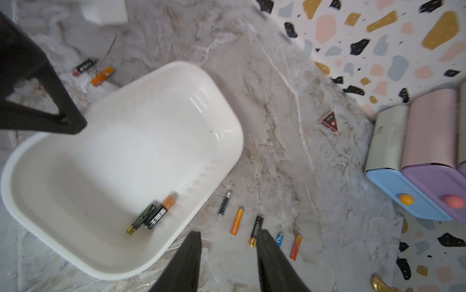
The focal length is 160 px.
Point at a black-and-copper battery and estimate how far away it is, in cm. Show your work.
Pixel: (89, 62)
Opposite edges: (72, 74), (93, 60)
Size in pixels = sqrt((93 - 72)^2 + (74 - 60)^2) = 25 px
Physical size: about 4.2 cm
Depth = focal length * physical size / size in pixels = 160 * 4.2 / 25 = 26.9 cm
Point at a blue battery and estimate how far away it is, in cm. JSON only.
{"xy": [279, 235], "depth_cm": 31.4}
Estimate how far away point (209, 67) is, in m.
0.359
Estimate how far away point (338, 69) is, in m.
0.467
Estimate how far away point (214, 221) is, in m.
0.291
